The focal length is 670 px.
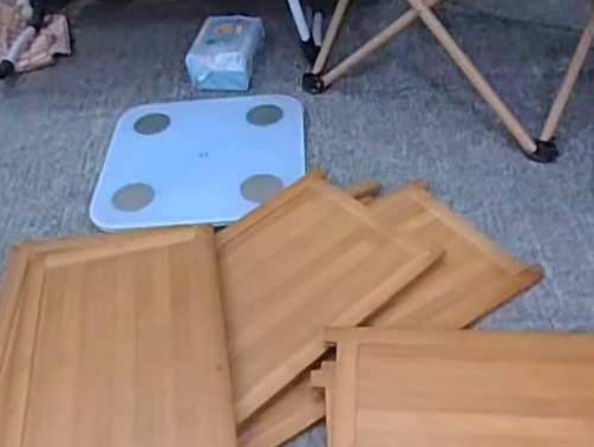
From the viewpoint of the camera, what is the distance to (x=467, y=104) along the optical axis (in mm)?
1060

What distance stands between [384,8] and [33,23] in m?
0.710

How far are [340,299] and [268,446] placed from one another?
7.21 inches

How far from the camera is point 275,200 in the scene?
35.22 inches

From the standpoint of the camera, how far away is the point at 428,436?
0.630m

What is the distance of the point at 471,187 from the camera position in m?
0.923

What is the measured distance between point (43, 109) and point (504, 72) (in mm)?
789

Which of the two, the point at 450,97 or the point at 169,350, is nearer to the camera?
the point at 169,350

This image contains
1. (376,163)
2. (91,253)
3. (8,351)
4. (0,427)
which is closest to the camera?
(0,427)

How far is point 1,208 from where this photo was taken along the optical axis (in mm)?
964

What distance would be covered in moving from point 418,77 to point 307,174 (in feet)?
1.036

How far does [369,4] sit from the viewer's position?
1.284 meters

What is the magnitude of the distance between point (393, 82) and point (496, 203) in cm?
33.1

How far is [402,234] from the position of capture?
827 mm

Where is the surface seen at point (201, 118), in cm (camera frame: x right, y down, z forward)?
(-14.9, -16.3, 104.6)

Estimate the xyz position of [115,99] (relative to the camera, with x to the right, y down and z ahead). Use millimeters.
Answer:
(-317, -215, 1170)

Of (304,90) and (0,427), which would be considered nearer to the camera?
(0,427)

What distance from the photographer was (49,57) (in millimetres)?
1280

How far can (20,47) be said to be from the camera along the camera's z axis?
1.317 m

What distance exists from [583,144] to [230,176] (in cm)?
50.6

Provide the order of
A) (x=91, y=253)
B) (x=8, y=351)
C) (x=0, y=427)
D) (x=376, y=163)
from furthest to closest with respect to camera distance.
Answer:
1. (x=376, y=163)
2. (x=91, y=253)
3. (x=8, y=351)
4. (x=0, y=427)

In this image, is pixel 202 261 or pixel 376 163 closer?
pixel 202 261

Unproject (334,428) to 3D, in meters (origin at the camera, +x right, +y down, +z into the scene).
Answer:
(0.036, 0.194, 0.634)
